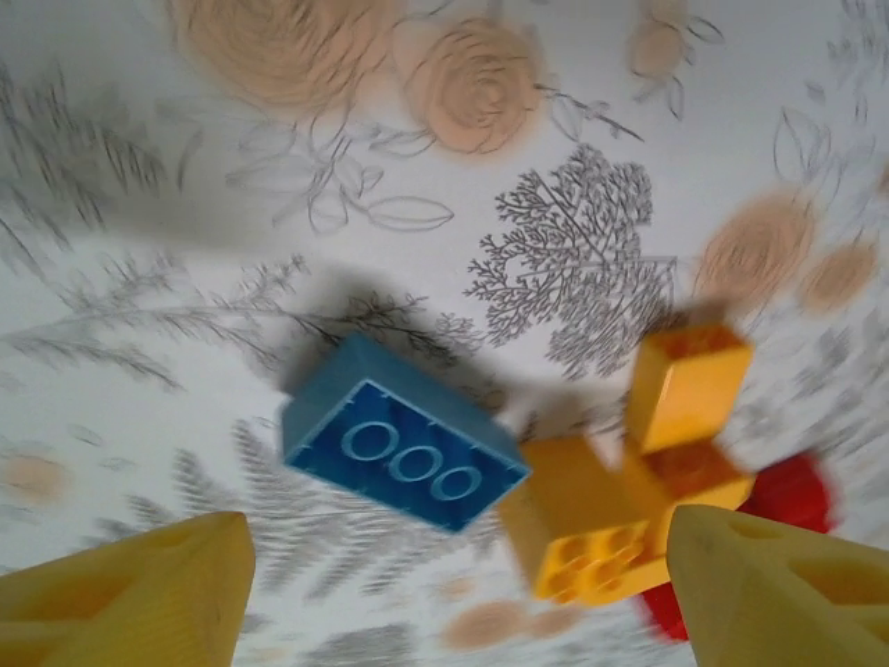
Operator: Tell me, which is farther from the gripper's fingertips: the blue lego seen at x=371, y=427 or the yellow brick seen at x=689, y=368?
Options: the yellow brick | the blue lego
Robot: the yellow brick
Operator: Is moving left what the orange-yellow brick seen at x=572, y=524 must do to come in line with the stationary gripper?
Options: No | Yes
Robot: Yes
Operator: Should the yellow brick seen at x=689, y=368 go down or up in the frame in order to reach the orange-yellow brick seen at x=572, y=524?
Options: up | down
Robot: down
